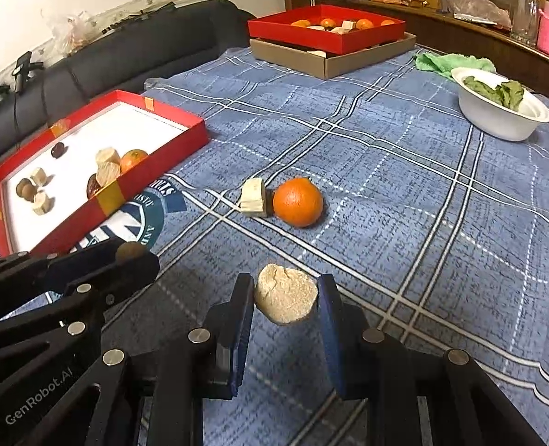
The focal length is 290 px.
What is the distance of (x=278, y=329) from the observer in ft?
0.52

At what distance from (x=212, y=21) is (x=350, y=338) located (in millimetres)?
1394

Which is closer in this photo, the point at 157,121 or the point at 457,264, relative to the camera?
the point at 457,264

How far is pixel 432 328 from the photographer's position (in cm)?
14.2

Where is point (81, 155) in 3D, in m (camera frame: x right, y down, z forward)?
(-0.260, -0.088, 0.312)

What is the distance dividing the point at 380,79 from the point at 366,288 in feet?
1.17

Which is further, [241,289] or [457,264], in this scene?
[457,264]

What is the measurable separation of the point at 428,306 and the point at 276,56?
0.47 meters

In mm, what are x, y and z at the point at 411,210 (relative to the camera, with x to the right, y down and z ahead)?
(105, -9, 200)

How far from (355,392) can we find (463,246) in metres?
0.16

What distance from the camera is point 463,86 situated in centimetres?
24.7

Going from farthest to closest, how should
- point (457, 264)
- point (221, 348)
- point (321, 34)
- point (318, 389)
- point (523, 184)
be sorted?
point (321, 34) > point (523, 184) > point (457, 264) > point (318, 389) > point (221, 348)

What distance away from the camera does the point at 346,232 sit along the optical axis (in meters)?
0.20

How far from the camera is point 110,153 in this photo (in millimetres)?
260

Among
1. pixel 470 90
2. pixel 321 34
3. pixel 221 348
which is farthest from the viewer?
pixel 321 34

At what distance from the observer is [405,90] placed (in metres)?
0.35

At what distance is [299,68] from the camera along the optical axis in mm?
421

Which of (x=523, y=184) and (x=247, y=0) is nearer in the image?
(x=523, y=184)

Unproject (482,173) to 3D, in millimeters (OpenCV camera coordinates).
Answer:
(202, -47, 221)

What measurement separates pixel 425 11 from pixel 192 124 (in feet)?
2.55

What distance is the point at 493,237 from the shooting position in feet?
0.57

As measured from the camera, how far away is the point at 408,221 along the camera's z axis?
0.632 feet

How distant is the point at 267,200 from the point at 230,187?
0.137 ft
